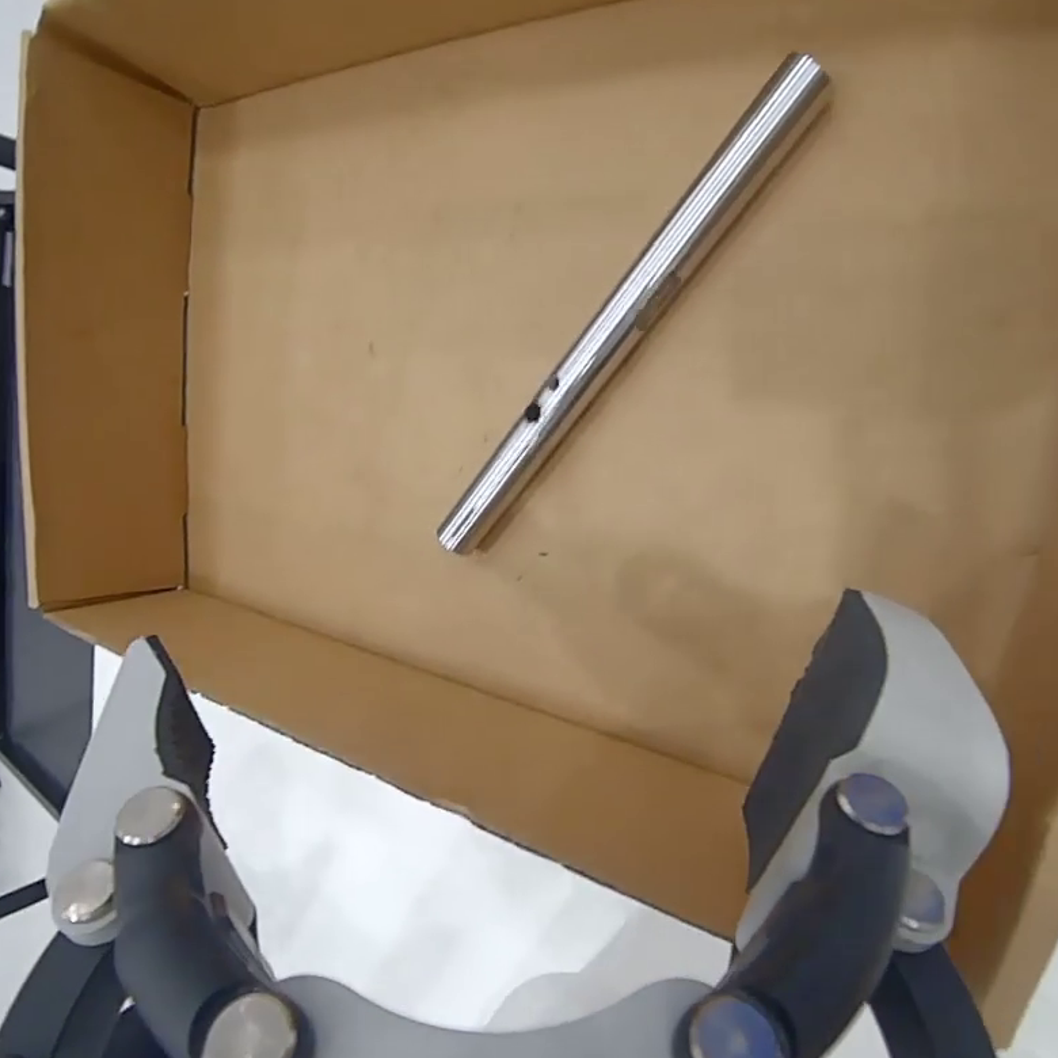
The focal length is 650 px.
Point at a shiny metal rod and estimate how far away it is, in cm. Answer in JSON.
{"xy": [794, 94], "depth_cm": 14.5}
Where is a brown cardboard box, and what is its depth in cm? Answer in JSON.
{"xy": [384, 114], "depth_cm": 21.6}
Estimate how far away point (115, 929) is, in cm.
7.6
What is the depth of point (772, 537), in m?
0.174
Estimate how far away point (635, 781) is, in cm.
18.8
